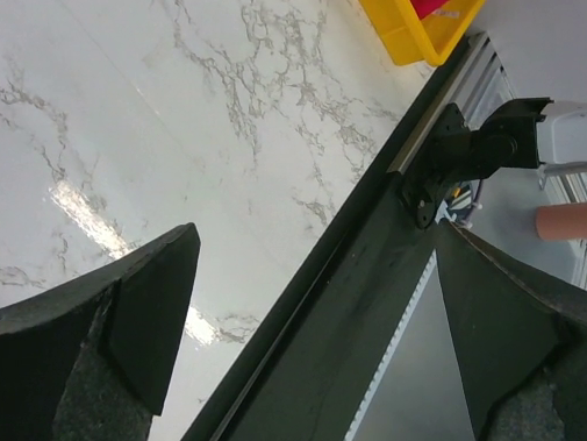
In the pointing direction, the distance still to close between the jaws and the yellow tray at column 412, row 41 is 38.6 centimeters.
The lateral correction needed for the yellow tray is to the right.
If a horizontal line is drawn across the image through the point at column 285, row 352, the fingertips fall above it.
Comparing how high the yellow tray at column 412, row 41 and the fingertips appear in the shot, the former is higher.
